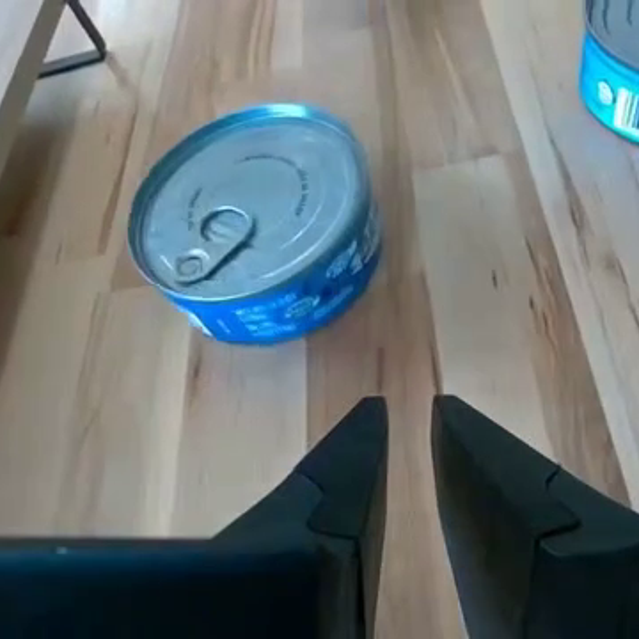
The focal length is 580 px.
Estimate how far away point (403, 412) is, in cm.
17.7
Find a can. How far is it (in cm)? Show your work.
Position in the image: (256, 220)
Edges: (146, 279), (368, 176)
Span in the image = sqrt((368 - 146)^2 + (279 - 176)^2) = 245 px
True span ≈ 7.8 cm
Distance = focal length * true span / span in the image = 580 * 7.8 / 245 = 18.5 cm
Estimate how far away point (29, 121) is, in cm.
30.9
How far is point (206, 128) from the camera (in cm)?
20.5
